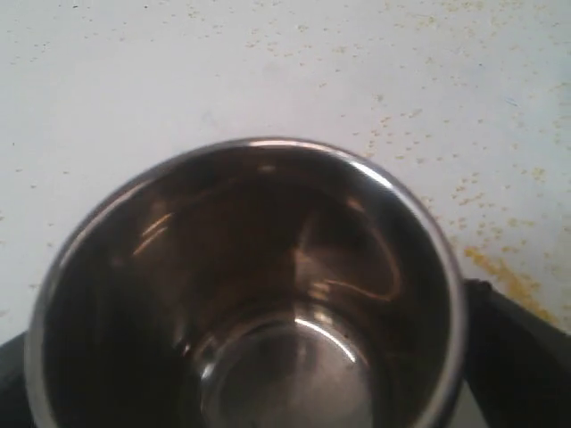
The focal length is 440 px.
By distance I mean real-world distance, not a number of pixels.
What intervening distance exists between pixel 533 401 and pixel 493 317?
18mm

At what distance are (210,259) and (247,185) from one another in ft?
0.077

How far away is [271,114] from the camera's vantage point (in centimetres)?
21.6

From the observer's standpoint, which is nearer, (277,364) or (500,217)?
(277,364)

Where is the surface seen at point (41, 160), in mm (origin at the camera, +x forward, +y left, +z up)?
(212, 116, 16)

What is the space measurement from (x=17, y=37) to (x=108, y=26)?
65mm

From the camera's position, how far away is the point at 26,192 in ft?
0.653

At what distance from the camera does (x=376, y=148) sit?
19.2cm

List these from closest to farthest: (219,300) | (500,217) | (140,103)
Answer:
1. (219,300)
2. (500,217)
3. (140,103)

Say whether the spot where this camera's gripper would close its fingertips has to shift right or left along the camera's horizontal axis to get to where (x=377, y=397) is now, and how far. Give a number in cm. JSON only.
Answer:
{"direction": "right", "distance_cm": 2.4}

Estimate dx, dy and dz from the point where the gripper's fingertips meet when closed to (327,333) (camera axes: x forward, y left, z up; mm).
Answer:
(10, -11, -9)

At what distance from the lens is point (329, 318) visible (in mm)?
127

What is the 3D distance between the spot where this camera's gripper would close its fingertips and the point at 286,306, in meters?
0.010

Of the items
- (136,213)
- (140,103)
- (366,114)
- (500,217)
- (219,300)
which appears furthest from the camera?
(140,103)

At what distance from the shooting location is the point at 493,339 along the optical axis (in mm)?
99

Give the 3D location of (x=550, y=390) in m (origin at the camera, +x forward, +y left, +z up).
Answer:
(0.079, -0.048, -0.035)

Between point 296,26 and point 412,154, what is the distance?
0.128 meters

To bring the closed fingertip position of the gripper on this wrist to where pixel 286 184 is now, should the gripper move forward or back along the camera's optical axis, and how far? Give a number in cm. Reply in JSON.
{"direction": "back", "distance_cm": 2.5}

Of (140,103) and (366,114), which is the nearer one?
(366,114)

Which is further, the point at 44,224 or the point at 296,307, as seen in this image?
the point at 44,224

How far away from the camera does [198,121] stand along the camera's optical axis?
218 millimetres

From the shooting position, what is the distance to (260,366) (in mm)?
128

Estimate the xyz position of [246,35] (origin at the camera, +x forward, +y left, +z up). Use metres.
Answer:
(0.269, 0.023, 0.097)

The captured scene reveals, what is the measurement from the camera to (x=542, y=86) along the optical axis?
0.208 meters

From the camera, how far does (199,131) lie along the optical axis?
21.3 cm

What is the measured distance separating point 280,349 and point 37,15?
31.2 cm

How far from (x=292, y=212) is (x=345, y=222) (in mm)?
14
